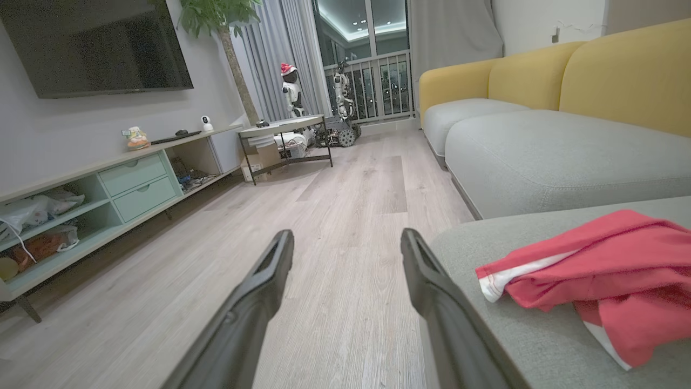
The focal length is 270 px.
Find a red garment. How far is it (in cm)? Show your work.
Location: (612, 266)
Edge pixels: (574, 229), (627, 368)
Size in the image = √((627 − 574)² + (368 − 229)²) = 149 px
Real size ≈ 13.0 cm
Depth = focal length × real size / size in the image = 270 × 13.0 / 149 = 23.6 cm
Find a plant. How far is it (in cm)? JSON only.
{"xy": [209, 15], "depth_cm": 248.3}
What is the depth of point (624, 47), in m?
0.994
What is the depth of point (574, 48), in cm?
137.4
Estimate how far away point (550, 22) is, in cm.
196.4
